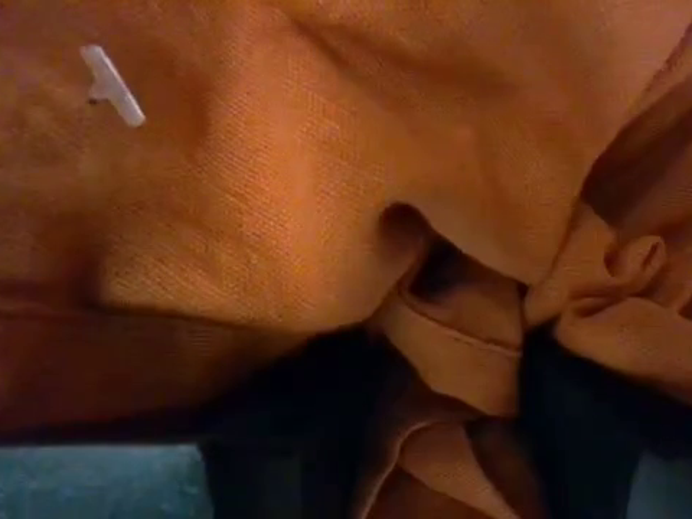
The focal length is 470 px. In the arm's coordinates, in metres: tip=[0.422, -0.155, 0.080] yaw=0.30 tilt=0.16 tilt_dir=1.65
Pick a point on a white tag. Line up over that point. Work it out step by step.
White tag: pixel (111, 91)
Going straight down, the gripper lands at: (432, 345)
Gap right in the image ≈ -0.052 m
Gap up in the image ≈ 0.053 m
Image right, in the arm's axes = (cos(yaw), sin(yaw)) = (cos(0.30), sin(0.30)) = (0.955, 0.296)
Image up, in the arm's axes = (-sin(yaw), cos(yaw)) = (-0.296, 0.955)
Move = gap right × image right + gap up × image up = -0.052 × (0.955, 0.296) + 0.053 × (-0.296, 0.955) = (-0.065, 0.035) m
Target = tip + move = (0.422, -0.155) + (-0.065, 0.035) = (0.357, -0.120) m
Distance to move = √((-0.065)² + 0.035²) = 0.074 m
Lined up to begin with (within 0.02 m)? 0.074 ≥ 0.02, so no
